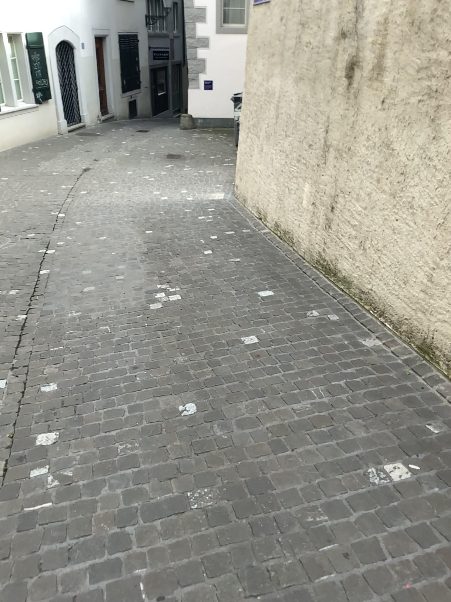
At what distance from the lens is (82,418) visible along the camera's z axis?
255 centimetres

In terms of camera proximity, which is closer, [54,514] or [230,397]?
[54,514]

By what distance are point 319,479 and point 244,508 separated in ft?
1.13

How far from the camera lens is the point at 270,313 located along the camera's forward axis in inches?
145

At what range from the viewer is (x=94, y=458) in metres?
2.25

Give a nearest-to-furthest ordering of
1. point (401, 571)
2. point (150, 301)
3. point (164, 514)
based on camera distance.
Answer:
point (401, 571), point (164, 514), point (150, 301)

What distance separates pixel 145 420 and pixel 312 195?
274cm

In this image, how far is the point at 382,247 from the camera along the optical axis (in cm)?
330

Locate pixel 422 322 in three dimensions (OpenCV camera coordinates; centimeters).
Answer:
(115, 16, 290)

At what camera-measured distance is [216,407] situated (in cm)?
260

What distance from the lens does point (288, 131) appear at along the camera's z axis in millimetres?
4953

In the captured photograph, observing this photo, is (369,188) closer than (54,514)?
No

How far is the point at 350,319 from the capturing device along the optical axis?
3506 mm

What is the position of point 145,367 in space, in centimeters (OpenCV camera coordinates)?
(-48, 44, 303)

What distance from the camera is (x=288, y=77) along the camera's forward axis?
4.90 meters

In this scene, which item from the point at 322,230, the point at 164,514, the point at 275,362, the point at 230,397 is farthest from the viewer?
the point at 322,230

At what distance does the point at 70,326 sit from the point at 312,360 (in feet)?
5.87

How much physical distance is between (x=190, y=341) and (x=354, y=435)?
1.35 meters

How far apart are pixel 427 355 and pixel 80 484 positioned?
2022 mm

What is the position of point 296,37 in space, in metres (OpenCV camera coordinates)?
(0.67, -2.40, 4.67)

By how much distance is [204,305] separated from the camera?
387cm

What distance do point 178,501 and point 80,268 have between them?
3309 millimetres

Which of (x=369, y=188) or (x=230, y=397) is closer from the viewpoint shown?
(x=230, y=397)
